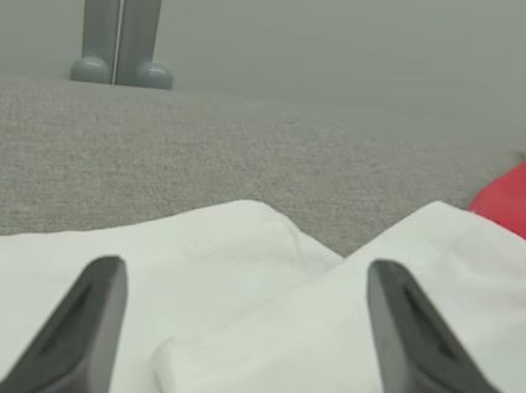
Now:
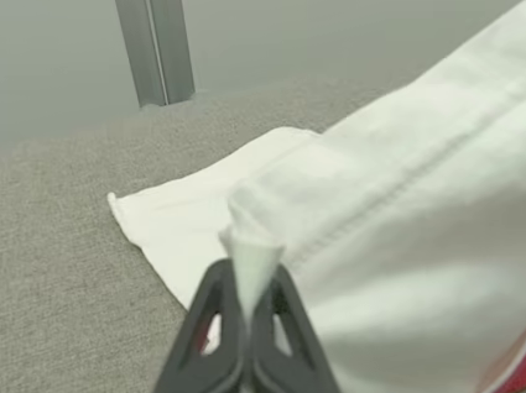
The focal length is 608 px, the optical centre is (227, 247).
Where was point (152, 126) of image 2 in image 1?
[77, 117]
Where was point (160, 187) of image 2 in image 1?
[50, 236]
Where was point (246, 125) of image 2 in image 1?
[201, 164]
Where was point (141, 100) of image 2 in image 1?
[87, 50]
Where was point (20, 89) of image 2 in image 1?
out of view
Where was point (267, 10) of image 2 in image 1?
out of view
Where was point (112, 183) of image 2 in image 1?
out of view
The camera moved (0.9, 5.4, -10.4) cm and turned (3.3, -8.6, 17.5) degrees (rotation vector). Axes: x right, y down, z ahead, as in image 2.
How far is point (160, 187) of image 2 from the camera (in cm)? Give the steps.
Same point in image 1: (50, 236)
Lens distortion: small
Without the rotation = (50, 236) rotated by (-3.3, 8.6, -17.5) degrees = (154, 309)
Parallax in y = 309 − 187 = 122 px
Pixels from centre = 309 − 247 = 62 px
Depth = (focal length × move down − pixels from centre × move ahead) ÷ parallax = (608 × 5.4 − 62 × (-10.4)) ÷ 122 = (3283.2 − (-644.8)) ÷ 122 = 3928 ÷ 122 = 32.2 cm
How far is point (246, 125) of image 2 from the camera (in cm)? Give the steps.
Same point in image 1: (201, 164)
Lens distortion: small
Without the rotation = (201, 164) rotated by (-3.3, 8.6, -17.5) degrees = (273, 197)
Parallax in y = 197 − 125 = 72 px
Pixels from centre = 197 − 247 = -50 px
Depth = (focal length × move down − pixels from centre × move ahead) ÷ parallax = (608 × 5.4 − (-50) × (-10.4)) ÷ 72 = (3283.2 − 520) ÷ 72 = 2763.2 ÷ 72 = 38.4 cm
